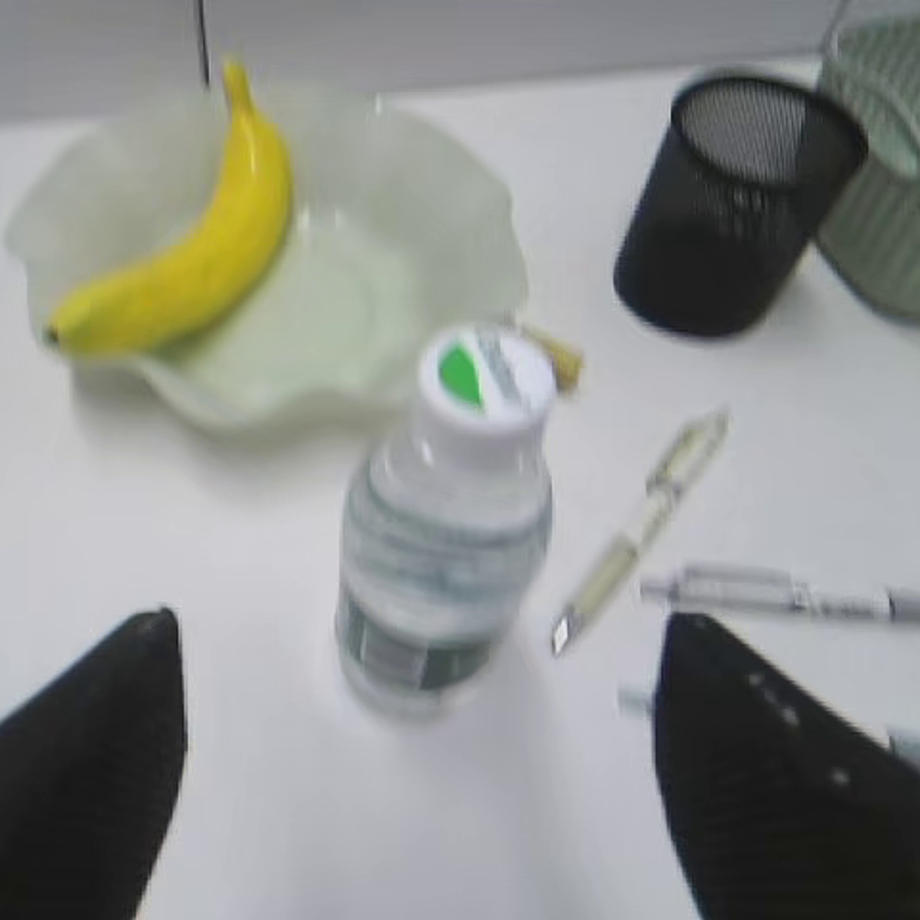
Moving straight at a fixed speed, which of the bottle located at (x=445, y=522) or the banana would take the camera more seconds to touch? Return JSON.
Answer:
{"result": "the banana"}
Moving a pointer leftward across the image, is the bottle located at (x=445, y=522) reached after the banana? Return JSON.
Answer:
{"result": "no"}
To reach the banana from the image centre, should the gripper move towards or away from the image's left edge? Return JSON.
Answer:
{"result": "towards"}
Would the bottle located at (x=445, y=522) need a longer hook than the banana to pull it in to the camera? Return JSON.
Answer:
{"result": "no"}
